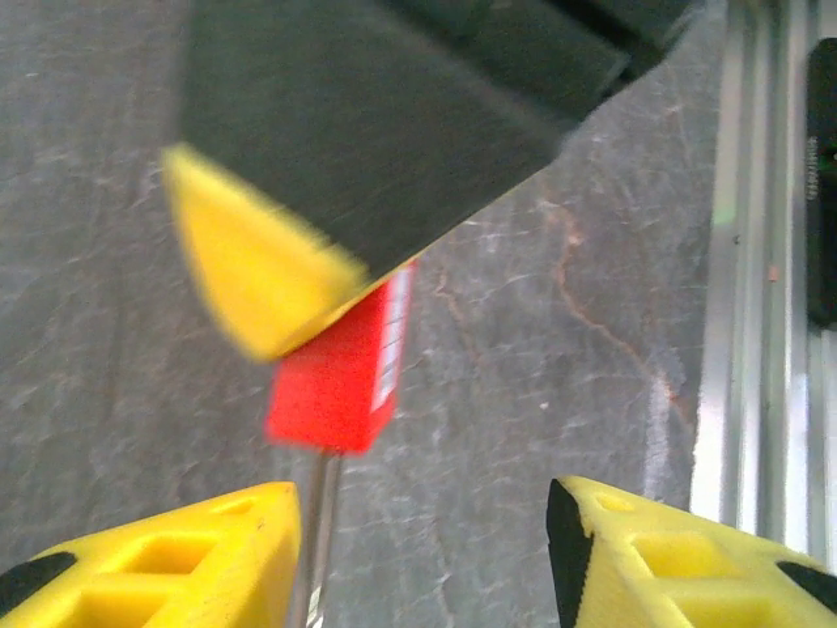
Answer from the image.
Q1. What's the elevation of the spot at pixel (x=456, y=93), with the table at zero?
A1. ~20.8cm

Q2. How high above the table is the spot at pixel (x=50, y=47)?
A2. ~0.0cm

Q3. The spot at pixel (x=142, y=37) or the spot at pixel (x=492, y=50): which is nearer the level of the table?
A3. The spot at pixel (x=142, y=37)

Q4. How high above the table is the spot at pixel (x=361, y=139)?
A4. ~20.3cm

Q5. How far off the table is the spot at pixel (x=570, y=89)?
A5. ~20.6cm

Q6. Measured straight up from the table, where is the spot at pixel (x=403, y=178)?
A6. ~20.1cm

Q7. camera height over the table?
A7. ~25.9cm

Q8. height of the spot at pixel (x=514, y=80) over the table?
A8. ~20.6cm

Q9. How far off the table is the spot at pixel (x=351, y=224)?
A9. ~19.6cm

